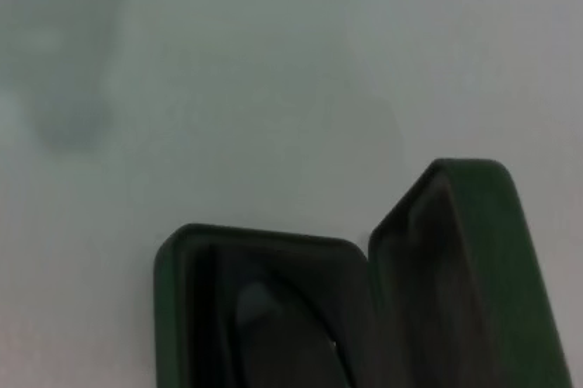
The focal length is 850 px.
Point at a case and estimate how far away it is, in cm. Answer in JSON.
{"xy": [194, 295], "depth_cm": 19.7}
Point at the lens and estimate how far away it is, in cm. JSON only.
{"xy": [273, 342], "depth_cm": 20.1}
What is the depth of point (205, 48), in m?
0.24
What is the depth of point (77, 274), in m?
0.19
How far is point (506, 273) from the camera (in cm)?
16.4
